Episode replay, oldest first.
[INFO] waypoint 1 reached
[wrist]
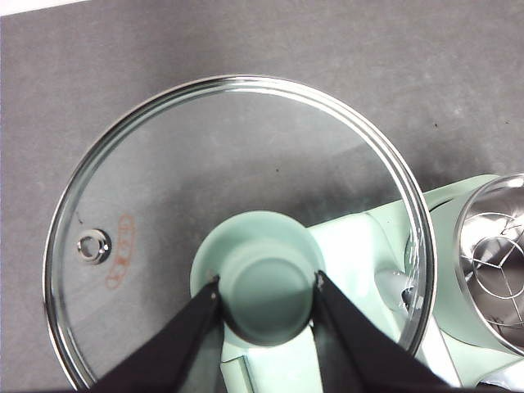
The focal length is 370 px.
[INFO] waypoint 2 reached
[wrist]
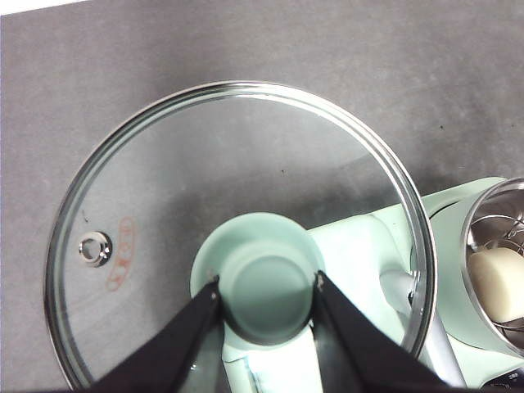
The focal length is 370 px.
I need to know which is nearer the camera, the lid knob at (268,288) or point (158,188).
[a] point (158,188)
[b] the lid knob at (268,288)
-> b
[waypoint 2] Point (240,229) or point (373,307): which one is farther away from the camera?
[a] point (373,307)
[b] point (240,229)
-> a
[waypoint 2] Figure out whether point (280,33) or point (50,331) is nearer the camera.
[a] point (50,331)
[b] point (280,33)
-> a
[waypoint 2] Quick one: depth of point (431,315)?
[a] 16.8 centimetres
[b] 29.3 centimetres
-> a
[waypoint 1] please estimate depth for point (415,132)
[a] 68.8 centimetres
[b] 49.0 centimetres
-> b
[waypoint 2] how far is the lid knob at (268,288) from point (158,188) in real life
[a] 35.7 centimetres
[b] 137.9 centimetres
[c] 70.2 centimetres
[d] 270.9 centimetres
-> a
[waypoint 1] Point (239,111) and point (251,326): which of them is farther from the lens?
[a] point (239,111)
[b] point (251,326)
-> a
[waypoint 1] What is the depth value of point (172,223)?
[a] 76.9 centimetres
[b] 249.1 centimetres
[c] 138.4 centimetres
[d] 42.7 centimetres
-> d
